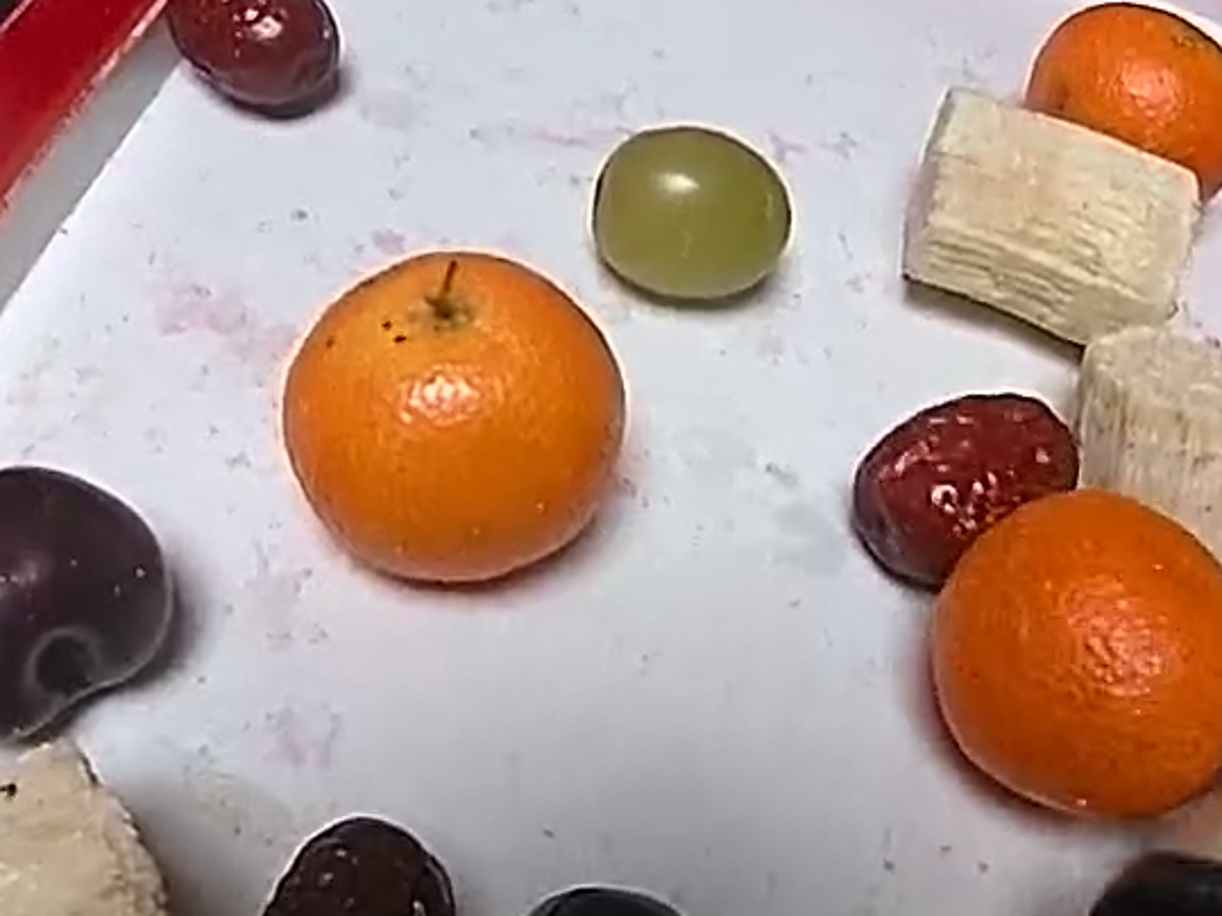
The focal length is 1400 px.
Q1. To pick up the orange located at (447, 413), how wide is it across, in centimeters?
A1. 3.6

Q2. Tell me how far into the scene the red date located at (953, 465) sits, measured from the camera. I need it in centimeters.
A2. 16.1

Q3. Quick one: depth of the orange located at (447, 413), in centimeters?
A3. 13.9

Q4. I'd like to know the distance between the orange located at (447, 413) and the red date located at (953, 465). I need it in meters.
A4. 0.061

